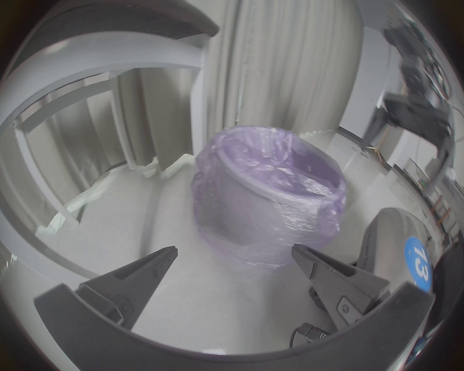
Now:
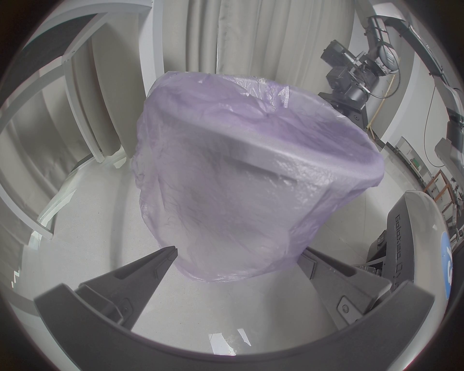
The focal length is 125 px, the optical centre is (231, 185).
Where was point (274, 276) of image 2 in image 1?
[272, 273]
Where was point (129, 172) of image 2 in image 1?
[160, 182]
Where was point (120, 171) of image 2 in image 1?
[152, 180]
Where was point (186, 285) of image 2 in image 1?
[203, 272]
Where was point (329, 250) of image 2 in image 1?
hidden
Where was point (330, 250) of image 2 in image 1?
hidden
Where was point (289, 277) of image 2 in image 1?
[284, 276]
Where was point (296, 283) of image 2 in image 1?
[290, 282]
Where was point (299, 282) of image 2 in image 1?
[292, 282]
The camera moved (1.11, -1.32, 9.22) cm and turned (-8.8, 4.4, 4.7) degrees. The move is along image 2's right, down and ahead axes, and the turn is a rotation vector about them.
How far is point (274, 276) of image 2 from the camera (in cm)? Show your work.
In image 1: (272, 273)
Lens distortion: too large to triangulate
Depth ≈ 20.7 cm
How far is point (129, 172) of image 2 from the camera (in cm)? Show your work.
In image 1: (160, 182)
Lens distortion: too large to triangulate
Depth ≈ 32.1 cm
